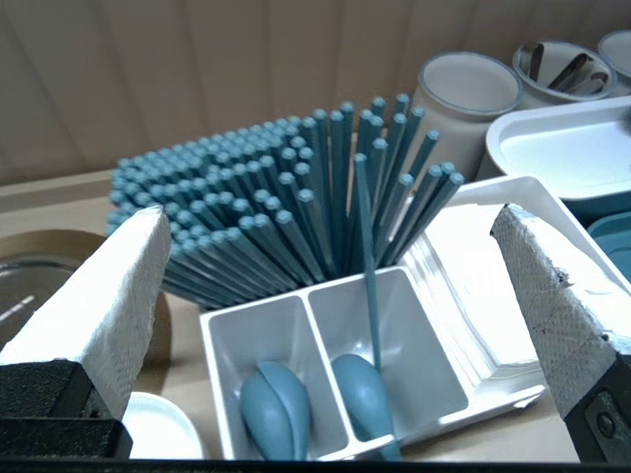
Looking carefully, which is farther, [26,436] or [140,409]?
[140,409]

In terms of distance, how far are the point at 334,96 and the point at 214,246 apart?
364 mm

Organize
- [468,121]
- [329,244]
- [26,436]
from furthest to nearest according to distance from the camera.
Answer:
[468,121] → [329,244] → [26,436]

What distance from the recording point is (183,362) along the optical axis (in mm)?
407

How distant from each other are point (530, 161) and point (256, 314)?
0.310m

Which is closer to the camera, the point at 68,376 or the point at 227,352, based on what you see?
the point at 68,376

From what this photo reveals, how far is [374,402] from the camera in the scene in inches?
12.84

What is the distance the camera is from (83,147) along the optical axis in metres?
0.488

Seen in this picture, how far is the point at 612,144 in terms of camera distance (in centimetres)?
44.9

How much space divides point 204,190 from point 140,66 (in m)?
0.282

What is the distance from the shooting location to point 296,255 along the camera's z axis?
0.254 metres

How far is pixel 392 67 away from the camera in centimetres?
51.2

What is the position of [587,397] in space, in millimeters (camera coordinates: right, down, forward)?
(52, 31, 84)

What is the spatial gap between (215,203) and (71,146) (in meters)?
0.358

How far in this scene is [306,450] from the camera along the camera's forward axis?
0.300m

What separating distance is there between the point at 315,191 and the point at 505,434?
11.23 inches

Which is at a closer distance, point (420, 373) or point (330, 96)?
point (420, 373)

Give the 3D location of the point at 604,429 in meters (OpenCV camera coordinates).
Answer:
(0.052, 0.035, 0.079)

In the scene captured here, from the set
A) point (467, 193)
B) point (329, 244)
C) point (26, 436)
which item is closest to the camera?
point (26, 436)

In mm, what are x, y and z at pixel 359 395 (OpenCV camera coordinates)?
(33, 122, 328)

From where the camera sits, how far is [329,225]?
0.274m

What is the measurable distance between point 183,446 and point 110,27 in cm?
36.9

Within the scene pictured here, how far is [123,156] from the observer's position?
0.513 metres
